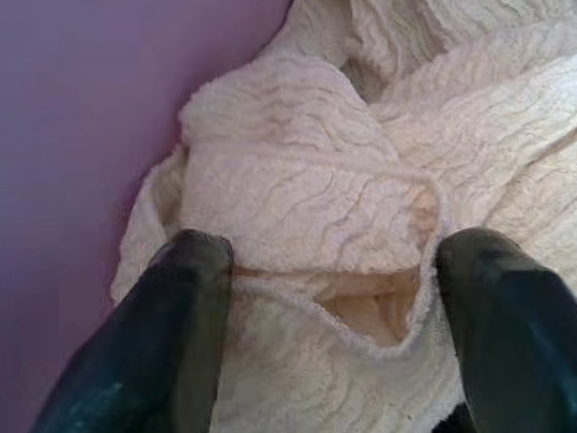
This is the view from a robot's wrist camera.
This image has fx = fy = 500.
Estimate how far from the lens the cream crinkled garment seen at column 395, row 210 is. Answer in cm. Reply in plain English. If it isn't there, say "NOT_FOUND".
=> Close to 9.4 cm.
